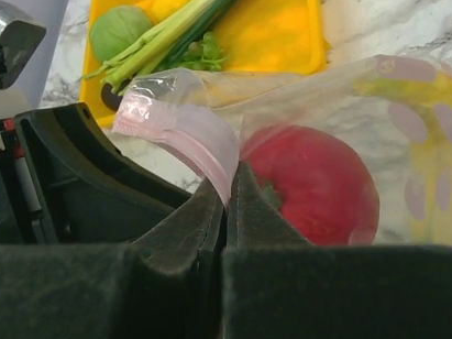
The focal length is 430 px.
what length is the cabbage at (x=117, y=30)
8.9 cm
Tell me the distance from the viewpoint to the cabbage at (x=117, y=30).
59.6 cm
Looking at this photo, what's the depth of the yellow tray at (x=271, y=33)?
56.1 cm
